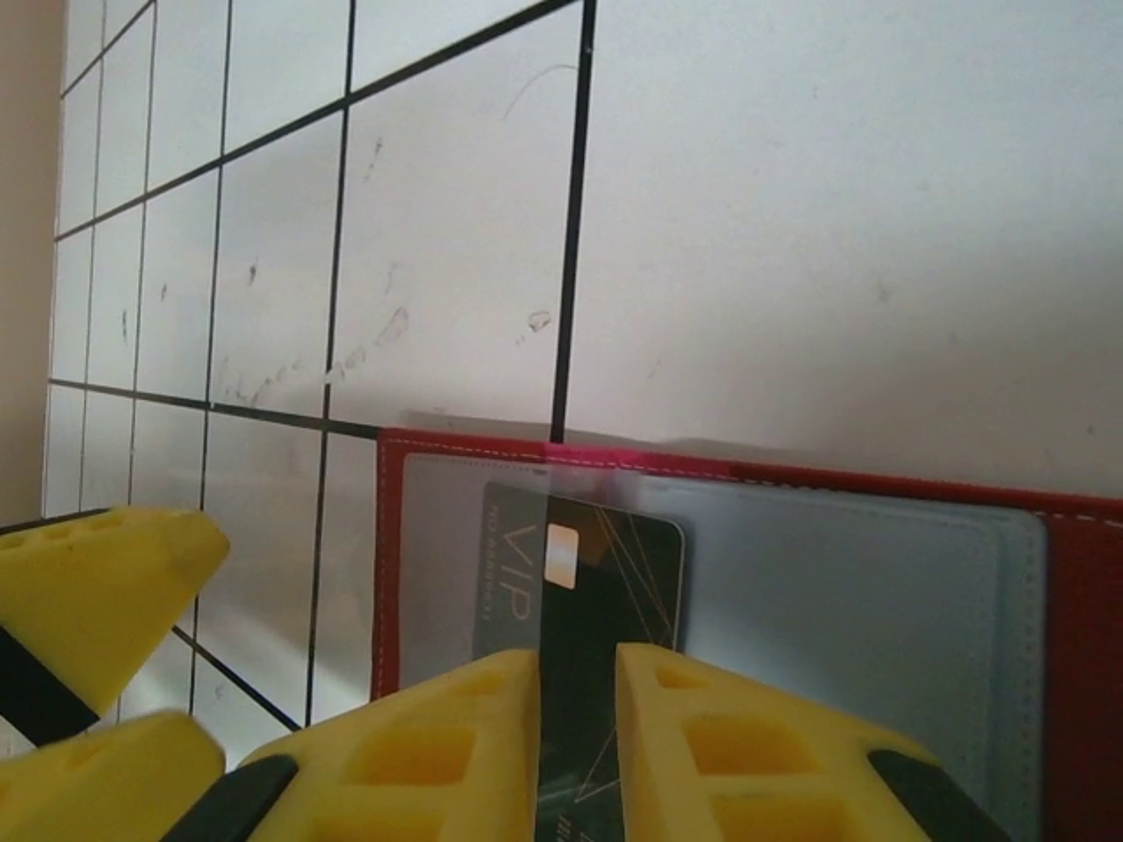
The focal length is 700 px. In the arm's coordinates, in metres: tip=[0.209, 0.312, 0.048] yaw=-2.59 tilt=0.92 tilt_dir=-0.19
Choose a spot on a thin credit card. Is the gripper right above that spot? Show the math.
Thin credit card: at (579, 577)
Where the gripper would land: (711, 645)
Offset right in the picture ≈ -0.026 m
Offset up in the picture ≈ 0.010 m
Picture right, in the arm's axes = (cos(yaw), sin(yaw)) = (cos(-2.59), sin(-2.59)) = (-0.852, -0.524)
Picture up, in the arm's axes = (-sin(yaw), cos(yaw)) = (0.524, -0.852)
Move = offset right × picture right + offset up × picture up = -0.026 × (-0.852, -0.524) + 0.010 × (0.524, -0.852) = (0.027, 0.005) m
Goal = tip + move = (0.209, 0.312) + (0.027, 0.005) = (0.236, 0.317) m
Length of the move = √(0.027² + 0.005²) = 0.027 m
Lined up (within 0.02 m)? 0.027 ≥ 0.02, so no
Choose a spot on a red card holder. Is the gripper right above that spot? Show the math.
Red card holder: at (1081, 806)
Where the gripper would land: (711, 645)
Offset right in the picture ≈ 0.048 m
Offset up in the picture ≈ -0.013 m
Picture right, in the arm's axes = (cos(yaw), sin(yaw)) = (cos(-2.59), sin(-2.59)) = (-0.852, -0.524)
Picture up, in the arm's axes = (-sin(yaw), cos(yaw)) = (0.524, -0.852)
Move = offset right × picture right + offset up × picture up = 0.048 × (-0.852, -0.524) + (-0.013) × (0.524, -0.852) = (-0.048, -0.014) m
Goal = tip + move = (0.209, 0.312) + (-0.048, -0.014) = (0.161, 0.298) m
Length of the move = √((-0.048)² + (-0.014)²) = 0.050 m
Lined up (within 0.02 m)? 0.050 ≥ 0.02, so no
